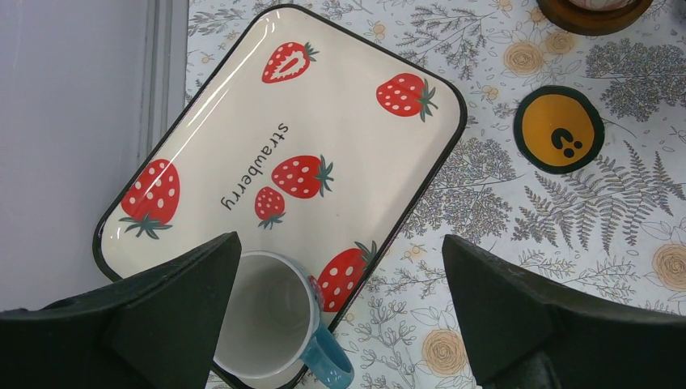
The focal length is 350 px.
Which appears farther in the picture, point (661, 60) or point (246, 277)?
point (661, 60)

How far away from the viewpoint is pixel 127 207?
371 mm

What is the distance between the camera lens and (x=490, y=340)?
10.0 cm

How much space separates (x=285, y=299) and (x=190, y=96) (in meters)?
0.262

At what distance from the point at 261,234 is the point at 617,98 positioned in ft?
1.240

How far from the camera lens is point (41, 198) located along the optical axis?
0.315 metres

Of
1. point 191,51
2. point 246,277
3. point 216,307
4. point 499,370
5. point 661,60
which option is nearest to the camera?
point 499,370

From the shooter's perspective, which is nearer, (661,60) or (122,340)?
(122,340)

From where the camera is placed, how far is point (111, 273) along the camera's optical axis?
354 millimetres

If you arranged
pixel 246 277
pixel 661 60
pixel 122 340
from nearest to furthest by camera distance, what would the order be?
pixel 122 340
pixel 246 277
pixel 661 60

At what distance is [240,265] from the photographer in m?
0.246

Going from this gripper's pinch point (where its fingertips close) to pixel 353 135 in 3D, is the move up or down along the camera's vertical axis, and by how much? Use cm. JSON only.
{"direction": "up", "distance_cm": 8.4}

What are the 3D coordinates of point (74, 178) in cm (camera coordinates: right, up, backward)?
(-27.5, 2.0, -35.1)

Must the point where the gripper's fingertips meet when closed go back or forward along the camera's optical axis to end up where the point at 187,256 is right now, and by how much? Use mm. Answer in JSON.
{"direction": "back", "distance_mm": 37}

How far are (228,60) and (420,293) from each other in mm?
323

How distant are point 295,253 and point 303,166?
3.51 inches

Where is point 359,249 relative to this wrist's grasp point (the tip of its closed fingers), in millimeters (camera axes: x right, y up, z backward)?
(16, -30, -186)

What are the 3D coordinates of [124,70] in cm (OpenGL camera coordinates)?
(-27.8, 16.1, -43.4)

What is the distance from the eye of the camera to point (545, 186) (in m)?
0.329

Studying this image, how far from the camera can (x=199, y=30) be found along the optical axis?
1.387 ft

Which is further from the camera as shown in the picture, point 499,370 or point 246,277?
point 246,277

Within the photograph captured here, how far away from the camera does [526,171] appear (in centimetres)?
33.4

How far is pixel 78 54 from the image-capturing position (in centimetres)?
36.7

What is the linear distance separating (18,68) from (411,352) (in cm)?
43.0

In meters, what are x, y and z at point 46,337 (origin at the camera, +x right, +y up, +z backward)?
(-0.046, -0.021, -0.053)

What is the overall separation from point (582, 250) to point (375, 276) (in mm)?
190

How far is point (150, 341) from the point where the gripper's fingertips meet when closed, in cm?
8.2
